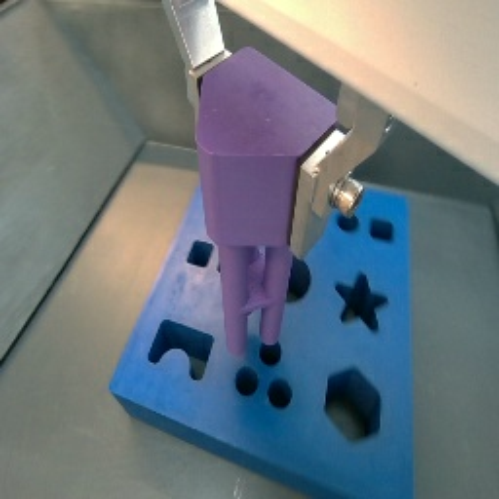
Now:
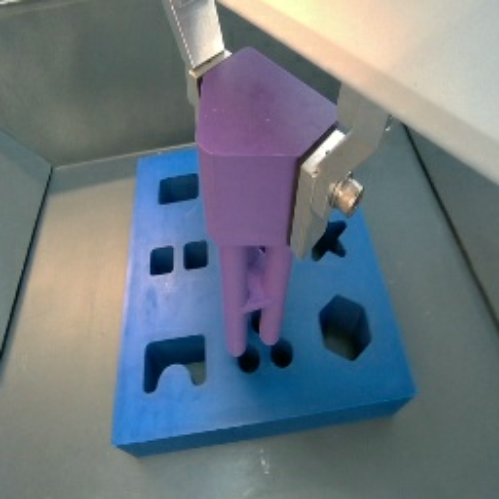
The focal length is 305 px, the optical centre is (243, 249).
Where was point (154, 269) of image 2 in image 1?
[192, 259]
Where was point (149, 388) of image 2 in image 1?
[152, 359]
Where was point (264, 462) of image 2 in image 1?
[236, 493]
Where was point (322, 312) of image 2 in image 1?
[334, 378]
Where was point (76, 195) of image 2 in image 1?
[156, 170]
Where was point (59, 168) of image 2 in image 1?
[150, 143]
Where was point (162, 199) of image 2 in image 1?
hidden
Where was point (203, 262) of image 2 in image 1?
hidden
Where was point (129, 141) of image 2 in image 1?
hidden
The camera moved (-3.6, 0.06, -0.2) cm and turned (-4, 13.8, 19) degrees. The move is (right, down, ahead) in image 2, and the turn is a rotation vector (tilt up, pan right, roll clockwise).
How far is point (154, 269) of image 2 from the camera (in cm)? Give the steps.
In image 1: (192, 259)
Lens distortion: small
Without the rotation = (192, 259) rotated by (4, -13.8, -19) degrees = (116, 268)
Parallax in x = 116 - 154 = -38 px
Pixels from centre = 116 - 243 = -127 px
Depth = (focal length · move right - pixels from centre · move ahead) / parallax = (305 · (-3.6) - (-127) · (-0.2)) / (-38) = (-1098 - 25.4) / (-38) = -1123.4 / (-38) = 29.6 cm
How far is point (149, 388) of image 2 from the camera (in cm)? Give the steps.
In image 1: (152, 359)
Lens distortion: small, but non-square pixels can throw off triangulation
Depth by eye ≈ 25.0 cm
